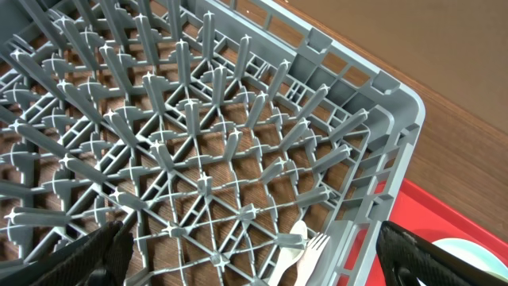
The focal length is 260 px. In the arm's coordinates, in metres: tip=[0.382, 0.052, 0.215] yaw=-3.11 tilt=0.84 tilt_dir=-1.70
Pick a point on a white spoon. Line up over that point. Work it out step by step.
White spoon: at (296, 229)
Where the gripper would land: (217, 241)
Gap right in the image ≈ 0.090 m
Gap up in the image ≈ 0.014 m
Image right, in the arm's axes = (cos(yaw), sin(yaw)) = (cos(-3.11), sin(-3.11)) = (-1.000, -0.032)
Image up, in the arm's axes = (-sin(yaw), cos(yaw)) = (0.032, -1.000)
Move = gap right × image right + gap up × image up = 0.090 × (-1.000, -0.032) + 0.014 × (0.032, -1.000) = (-0.090, -0.017) m
Goal = tip + move = (0.382, 0.052) + (-0.090, -0.017) = (0.292, 0.035) m
Length of the move = √((-0.090)² + (-0.017)²) = 0.092 m
Already lined up (within 0.02 m)? 0.092 ≥ 0.02, so no
